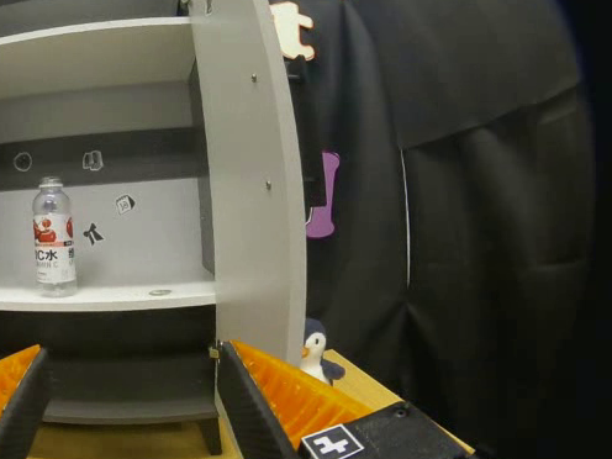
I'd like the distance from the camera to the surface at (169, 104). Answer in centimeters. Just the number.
76.2
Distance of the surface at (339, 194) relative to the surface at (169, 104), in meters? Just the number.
0.594
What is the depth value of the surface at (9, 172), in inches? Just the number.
25.5
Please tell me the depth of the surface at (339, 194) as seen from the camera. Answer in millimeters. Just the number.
1149
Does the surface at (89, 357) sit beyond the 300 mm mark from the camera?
yep
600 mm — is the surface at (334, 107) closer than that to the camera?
nope
